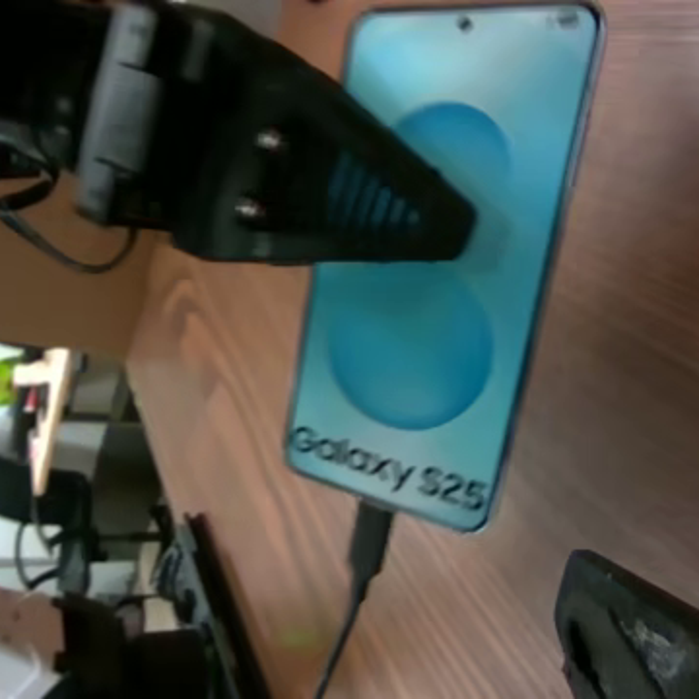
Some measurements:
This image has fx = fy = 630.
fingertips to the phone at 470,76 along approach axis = 0.112 meters
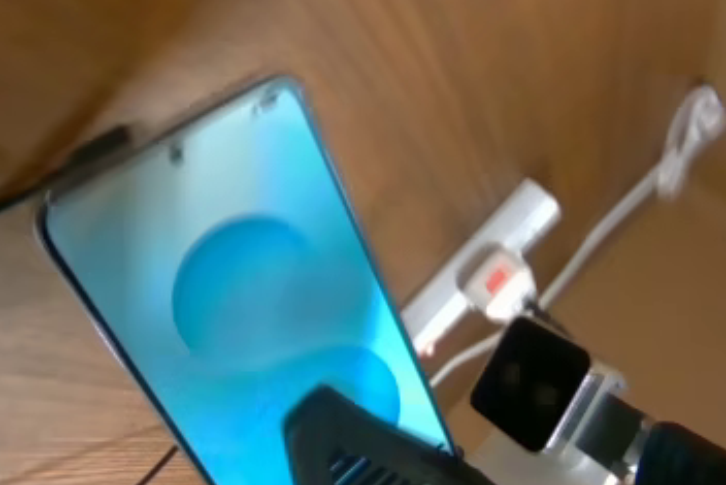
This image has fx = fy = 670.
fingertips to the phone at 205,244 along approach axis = 0.070 meters
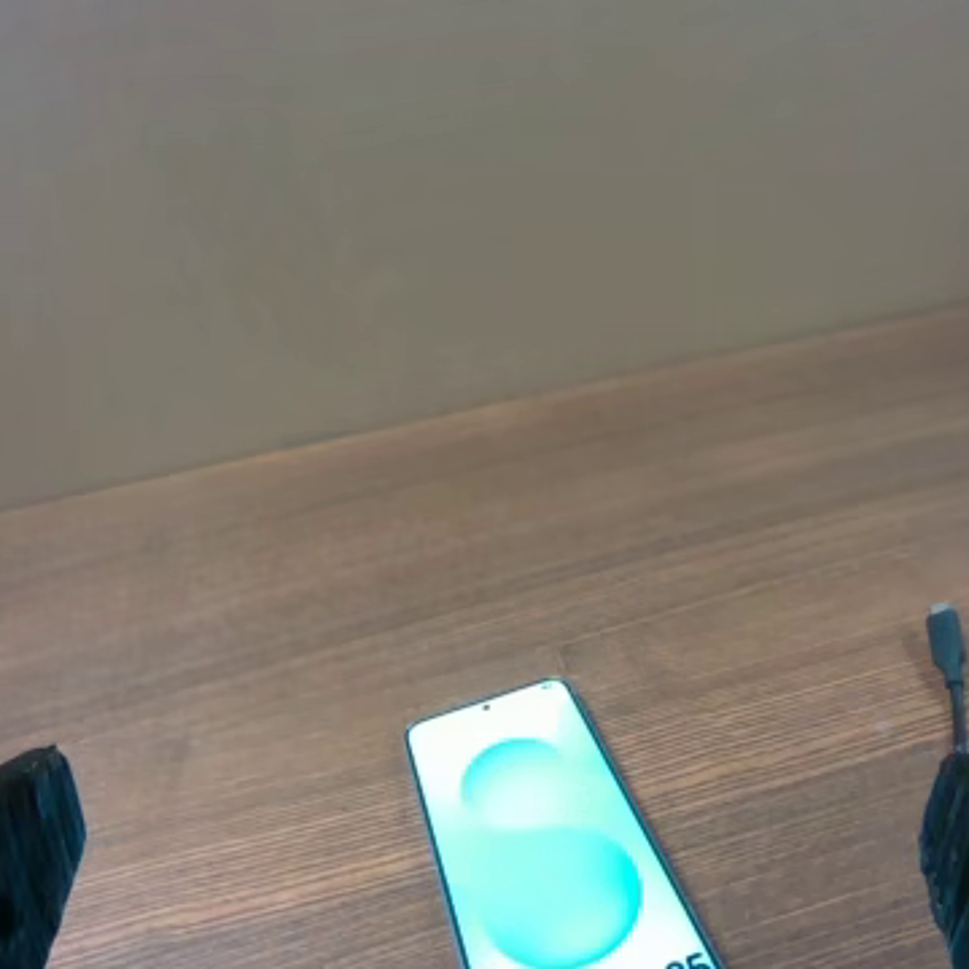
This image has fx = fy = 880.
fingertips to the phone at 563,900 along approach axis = 0.115 meters
